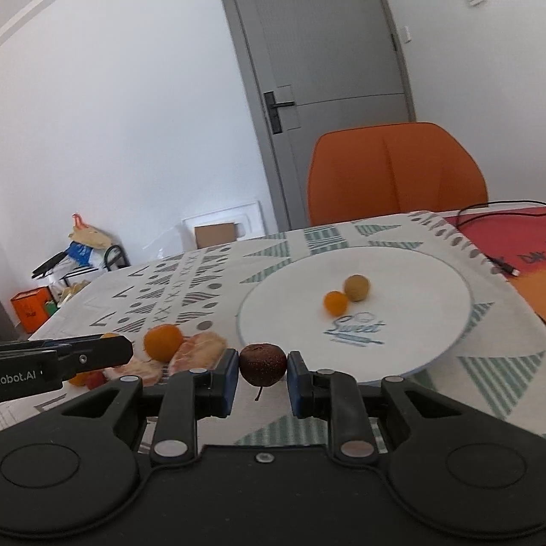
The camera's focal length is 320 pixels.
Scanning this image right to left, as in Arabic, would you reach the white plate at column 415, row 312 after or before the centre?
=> before
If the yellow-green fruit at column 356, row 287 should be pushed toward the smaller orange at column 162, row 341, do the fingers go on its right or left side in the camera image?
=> right
